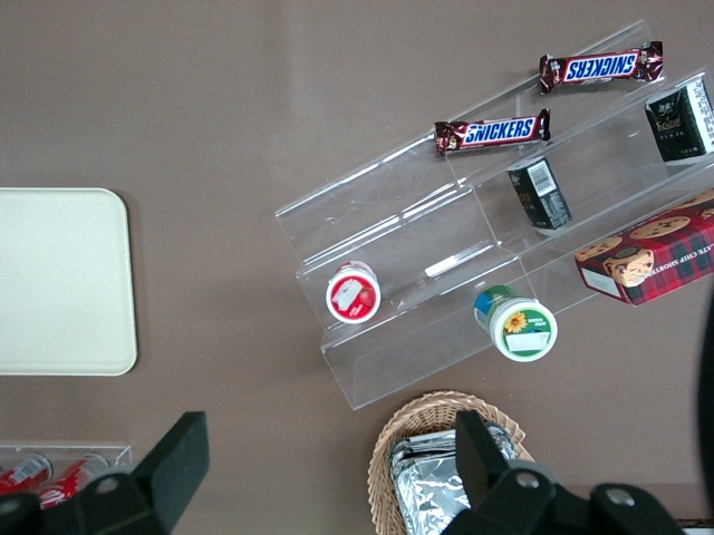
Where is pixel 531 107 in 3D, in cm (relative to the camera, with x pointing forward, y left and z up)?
(54.4, -20.5, 19.2)

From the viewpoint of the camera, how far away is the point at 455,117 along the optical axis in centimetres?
54.9

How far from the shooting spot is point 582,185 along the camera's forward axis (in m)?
0.558

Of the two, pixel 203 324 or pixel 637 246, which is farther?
pixel 203 324

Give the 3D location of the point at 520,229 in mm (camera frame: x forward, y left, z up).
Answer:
(569, -201, 45)

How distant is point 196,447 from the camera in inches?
5.18

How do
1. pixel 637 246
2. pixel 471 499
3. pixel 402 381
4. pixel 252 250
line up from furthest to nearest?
1. pixel 252 250
2. pixel 402 381
3. pixel 637 246
4. pixel 471 499

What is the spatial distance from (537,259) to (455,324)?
0.132 meters

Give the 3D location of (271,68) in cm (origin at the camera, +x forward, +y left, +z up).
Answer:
(54.5, 11.3, 24.0)

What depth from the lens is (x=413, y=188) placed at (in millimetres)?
562

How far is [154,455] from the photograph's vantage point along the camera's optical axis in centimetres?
11.6

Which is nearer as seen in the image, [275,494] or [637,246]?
[637,246]

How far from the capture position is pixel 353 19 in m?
0.533

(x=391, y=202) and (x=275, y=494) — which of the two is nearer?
(x=391, y=202)

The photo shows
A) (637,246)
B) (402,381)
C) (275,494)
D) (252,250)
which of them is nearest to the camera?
(637,246)

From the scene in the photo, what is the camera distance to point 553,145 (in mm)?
522

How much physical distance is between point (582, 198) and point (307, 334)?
39.8 centimetres

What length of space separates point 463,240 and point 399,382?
0.199m

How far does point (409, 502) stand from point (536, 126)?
1.540 feet

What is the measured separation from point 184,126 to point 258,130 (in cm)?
9.2

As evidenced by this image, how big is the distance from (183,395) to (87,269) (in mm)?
213

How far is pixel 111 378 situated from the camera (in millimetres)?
620

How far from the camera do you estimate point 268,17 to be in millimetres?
536
